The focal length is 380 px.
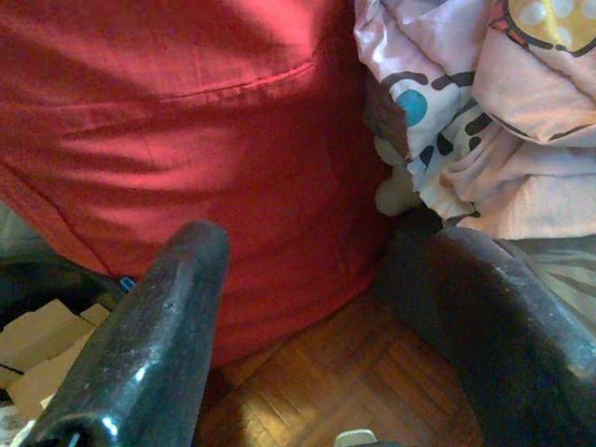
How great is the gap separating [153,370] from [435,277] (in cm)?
7.2

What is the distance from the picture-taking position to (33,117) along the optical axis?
0.647ft

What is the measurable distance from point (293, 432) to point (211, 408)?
0.414ft

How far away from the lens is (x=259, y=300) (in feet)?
1.56

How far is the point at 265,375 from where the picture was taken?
57.4cm

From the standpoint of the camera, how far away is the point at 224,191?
1.063 feet

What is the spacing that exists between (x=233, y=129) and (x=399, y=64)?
5.12 inches

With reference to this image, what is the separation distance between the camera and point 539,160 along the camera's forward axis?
22.6cm

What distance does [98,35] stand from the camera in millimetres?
179

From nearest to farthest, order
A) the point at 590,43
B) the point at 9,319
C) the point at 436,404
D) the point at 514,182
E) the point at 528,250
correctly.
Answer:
the point at 590,43
the point at 514,182
the point at 528,250
the point at 9,319
the point at 436,404

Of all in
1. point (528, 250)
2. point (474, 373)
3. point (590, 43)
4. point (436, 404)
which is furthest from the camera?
point (436, 404)

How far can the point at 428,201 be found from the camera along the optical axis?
32.1 cm

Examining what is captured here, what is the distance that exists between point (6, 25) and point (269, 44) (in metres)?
0.14

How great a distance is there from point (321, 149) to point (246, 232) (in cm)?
11.0

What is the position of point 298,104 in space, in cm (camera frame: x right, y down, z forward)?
(-0.1, -9.8, 30.0)

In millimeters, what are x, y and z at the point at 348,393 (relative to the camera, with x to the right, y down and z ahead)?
(73, 251, 558)

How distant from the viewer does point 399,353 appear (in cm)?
58.1

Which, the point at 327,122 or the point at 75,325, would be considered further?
the point at 75,325

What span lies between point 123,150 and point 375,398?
1.607ft

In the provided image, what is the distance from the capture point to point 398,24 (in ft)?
0.89

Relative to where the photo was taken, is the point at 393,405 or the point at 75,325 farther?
the point at 393,405

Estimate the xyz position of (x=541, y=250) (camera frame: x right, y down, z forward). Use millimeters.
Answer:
(192, 20, 295)

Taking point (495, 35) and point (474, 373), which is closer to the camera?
point (474, 373)
